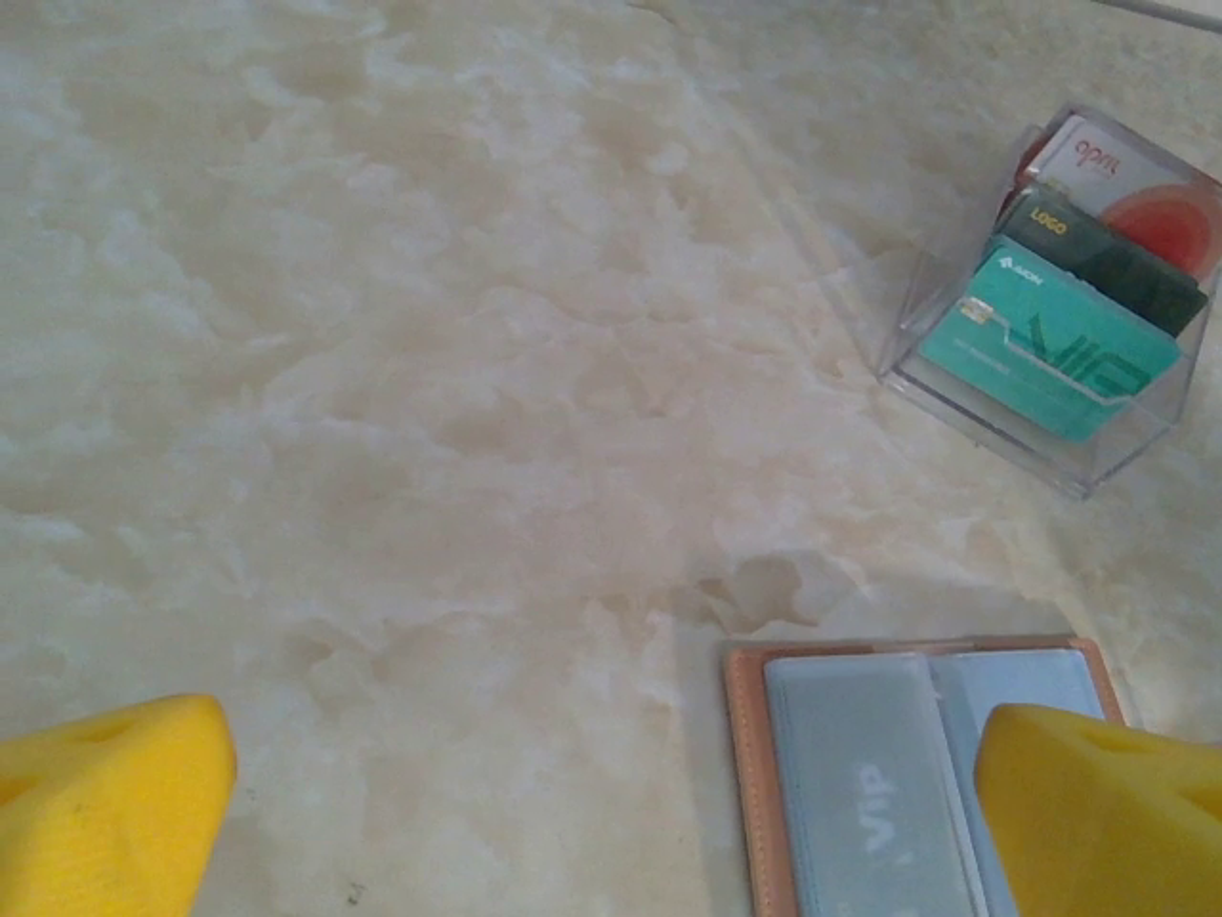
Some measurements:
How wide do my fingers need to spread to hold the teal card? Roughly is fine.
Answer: About 6 cm, judging by the image.
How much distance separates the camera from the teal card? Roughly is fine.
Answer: Close to 31 cm.
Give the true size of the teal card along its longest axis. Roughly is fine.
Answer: 8 cm end to end.
